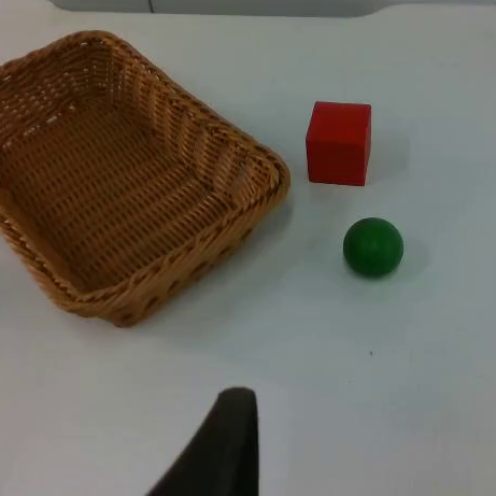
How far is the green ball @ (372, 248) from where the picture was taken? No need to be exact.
46 centimeters
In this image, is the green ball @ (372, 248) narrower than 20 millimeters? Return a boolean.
False
